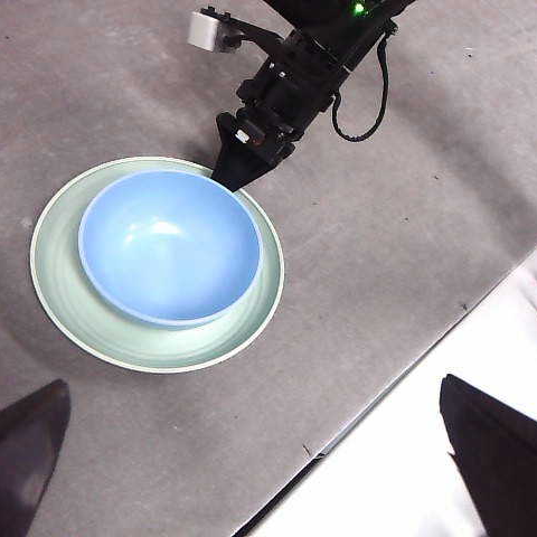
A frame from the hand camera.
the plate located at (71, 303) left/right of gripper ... Left.
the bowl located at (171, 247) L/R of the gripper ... Left.
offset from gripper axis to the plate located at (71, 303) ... Left: 5.6 in, down: 3.5 in.
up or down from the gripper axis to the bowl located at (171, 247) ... Down.
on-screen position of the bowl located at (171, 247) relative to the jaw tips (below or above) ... Above.
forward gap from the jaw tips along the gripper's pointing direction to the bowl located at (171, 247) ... 12.2 in.
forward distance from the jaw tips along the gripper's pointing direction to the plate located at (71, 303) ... 9.7 in.
